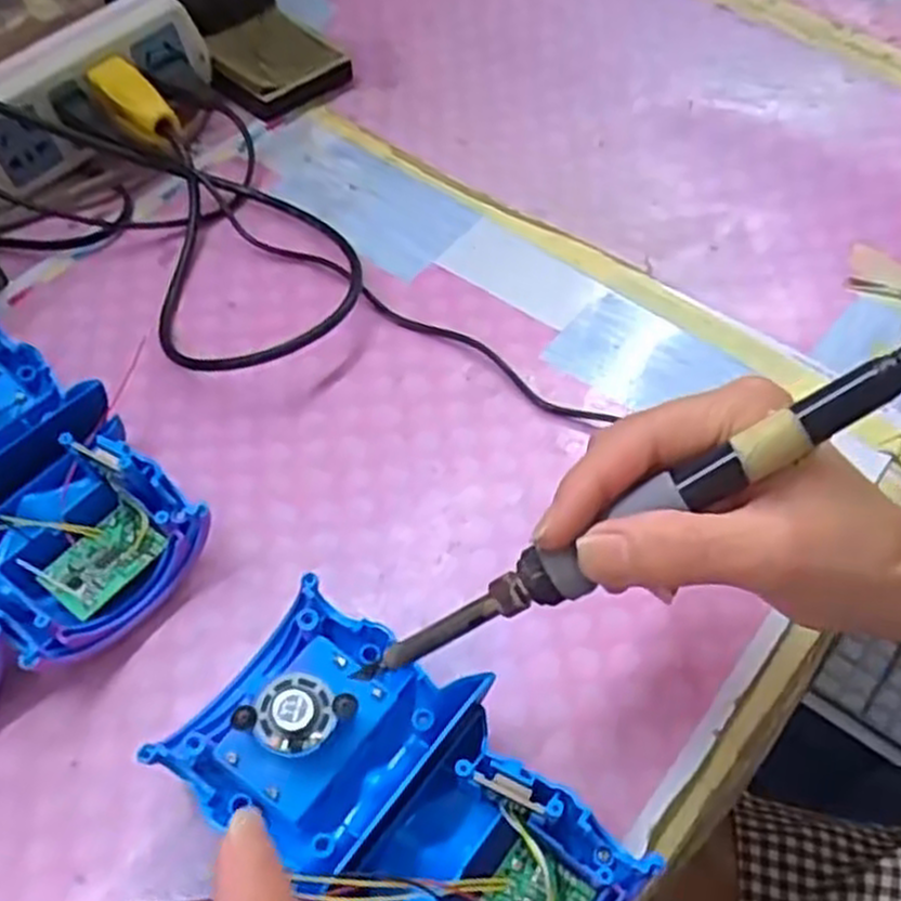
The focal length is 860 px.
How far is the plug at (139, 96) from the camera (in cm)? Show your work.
Edges: (92, 66), (168, 147)
Actual span ~ 5.9 cm
Span in the image = sqrt((168 - 92)**2 + (147 - 66)**2) = 111 px
Depth = focal length * actual span / span in the image = 860 * 5.9 / 111 = 45.7 cm
